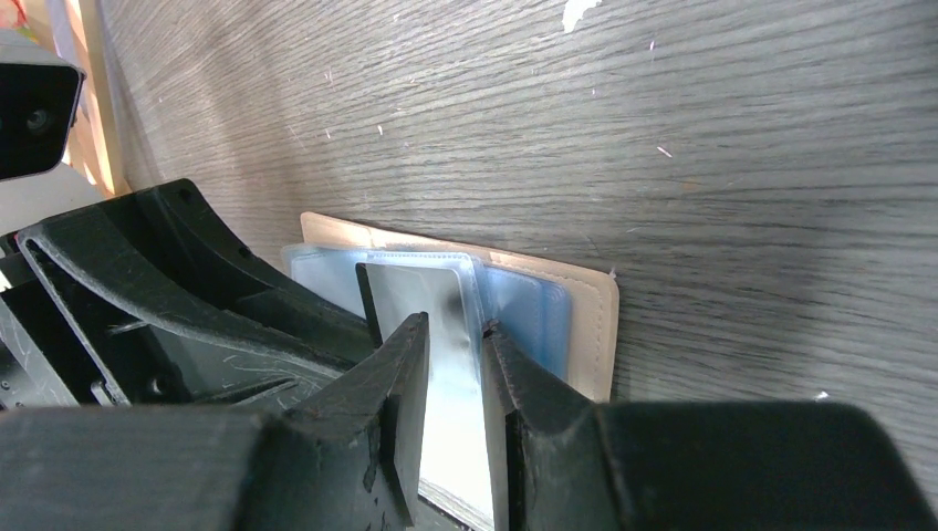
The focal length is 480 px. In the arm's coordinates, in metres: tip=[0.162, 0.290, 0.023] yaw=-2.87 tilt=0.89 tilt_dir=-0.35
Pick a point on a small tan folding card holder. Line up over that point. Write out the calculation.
Small tan folding card holder: pixel (591, 287)
Spot straight below the gripper: (466, 322)
Gap right in the image ~ 0.039 m
Gap up in the image ~ 0.023 m
Image right, in the arm's axes = (cos(yaw), sin(yaw)) = (cos(-2.87), sin(-2.87)) = (-0.963, -0.268)
Image up, in the arm's axes = (-sin(yaw), cos(yaw)) = (0.268, -0.963)
Move = gap right * image right + gap up * image up = 0.039 * (-0.963, -0.268) + 0.023 * (0.268, -0.963) = (-0.031, -0.033) m
Target = tip + move = (0.162, 0.290) + (-0.031, -0.033) = (0.131, 0.257) m
Distance to move = sqrt((-0.031)**2 + (-0.033)**2) = 0.045 m
Lined up already (within 0.02 m)? 0.045 >= 0.02, so no
